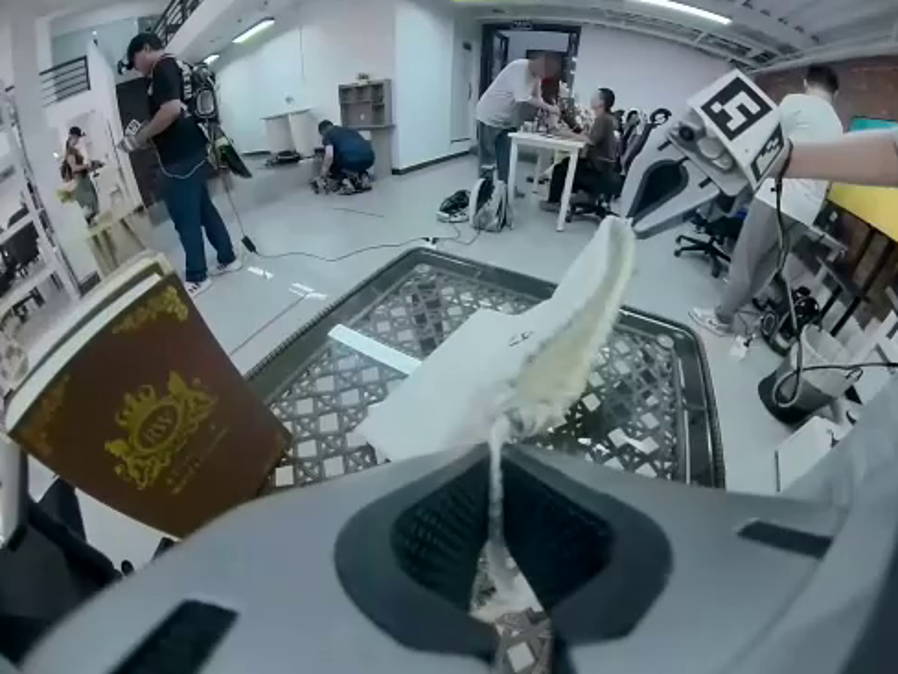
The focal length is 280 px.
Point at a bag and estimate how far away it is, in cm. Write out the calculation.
Position in the image: (488, 197)
Edges: (488, 177), (488, 231)
Size in pixels = 231 - 177 = 54 px
Real size ≈ 45.4 cm
Distance from the camera = focal length × real size / size in pixels = 280 × 45.4 / 54 = 235.4 cm
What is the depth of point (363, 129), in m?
3.167
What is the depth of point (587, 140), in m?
2.100
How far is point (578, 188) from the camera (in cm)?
258.2
